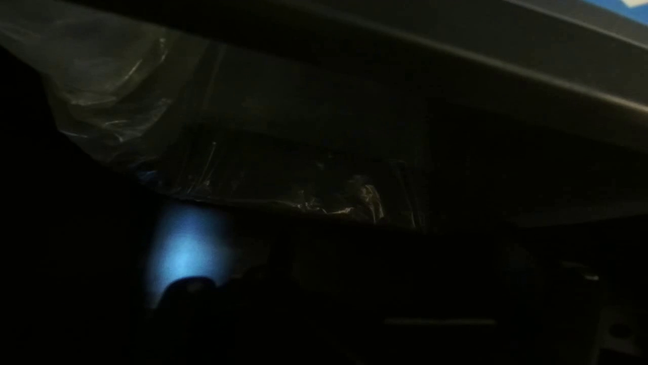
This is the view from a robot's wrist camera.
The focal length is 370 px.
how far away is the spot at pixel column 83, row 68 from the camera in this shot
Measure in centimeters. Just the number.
15.6
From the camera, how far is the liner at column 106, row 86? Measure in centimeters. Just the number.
17.7
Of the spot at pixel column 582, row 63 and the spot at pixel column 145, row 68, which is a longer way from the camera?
spot at pixel column 145, row 68
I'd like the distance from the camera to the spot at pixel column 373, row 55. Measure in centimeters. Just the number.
9.3
